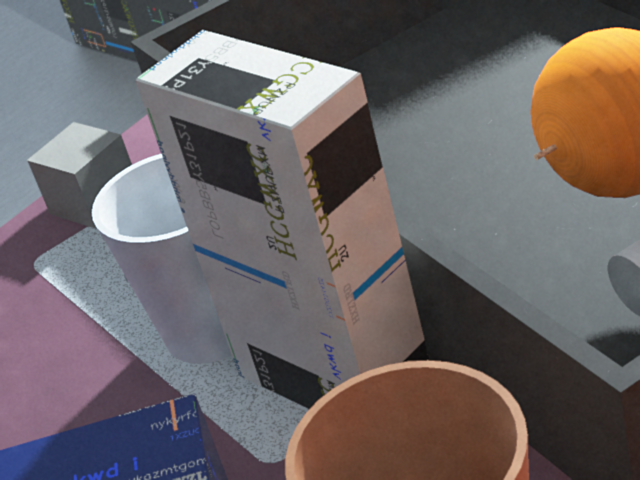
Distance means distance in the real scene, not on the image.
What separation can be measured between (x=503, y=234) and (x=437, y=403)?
0.721ft

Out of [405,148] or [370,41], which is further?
[370,41]

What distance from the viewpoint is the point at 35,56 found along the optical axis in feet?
7.570

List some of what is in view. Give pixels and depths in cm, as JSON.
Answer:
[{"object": "box", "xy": [285, 212], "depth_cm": 54.7}]

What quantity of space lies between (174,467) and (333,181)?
4.69 inches

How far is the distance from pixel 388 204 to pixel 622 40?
120 mm

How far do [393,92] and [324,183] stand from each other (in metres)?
0.291

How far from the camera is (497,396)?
464 mm

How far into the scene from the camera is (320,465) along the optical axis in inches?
18.85

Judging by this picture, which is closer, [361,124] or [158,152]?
[361,124]

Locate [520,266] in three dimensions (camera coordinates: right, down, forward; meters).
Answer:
(0.093, 0.012, 0.673)

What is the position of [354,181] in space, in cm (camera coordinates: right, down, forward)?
(1.3, -2.2, 54.5)

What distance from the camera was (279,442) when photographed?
0.622 metres

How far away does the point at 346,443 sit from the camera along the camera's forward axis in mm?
488

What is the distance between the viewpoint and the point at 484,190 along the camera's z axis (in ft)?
2.376

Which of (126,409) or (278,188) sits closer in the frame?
(278,188)

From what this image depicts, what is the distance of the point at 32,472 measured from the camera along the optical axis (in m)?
0.535

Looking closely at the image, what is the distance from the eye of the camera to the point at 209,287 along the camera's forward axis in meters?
0.627
